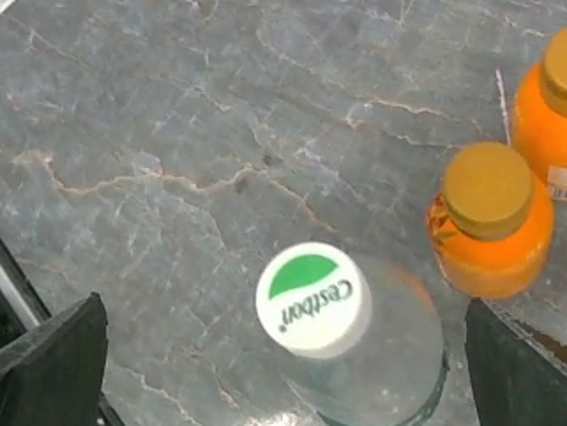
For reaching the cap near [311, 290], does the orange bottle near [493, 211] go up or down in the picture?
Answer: Down.
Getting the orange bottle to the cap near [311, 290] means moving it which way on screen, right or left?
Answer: Left.
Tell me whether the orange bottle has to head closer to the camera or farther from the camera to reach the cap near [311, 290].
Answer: Closer.
